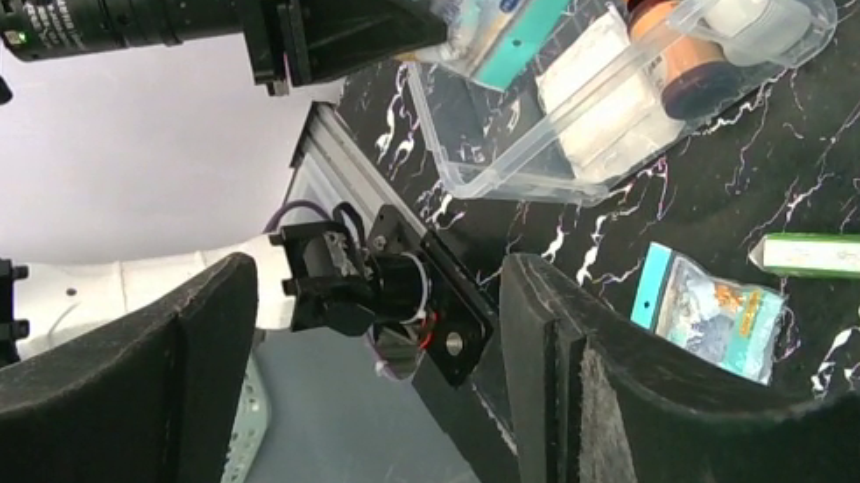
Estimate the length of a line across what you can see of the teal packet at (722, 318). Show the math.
Actual span ≈ 9.2 cm
Opposite edges: (639, 284), (775, 341)
Apparent span = √((775 - 639)² + (341 - 284)²) = 147 px
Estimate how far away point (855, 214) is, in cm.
35.2
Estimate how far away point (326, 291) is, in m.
0.542
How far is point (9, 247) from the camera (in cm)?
76.5
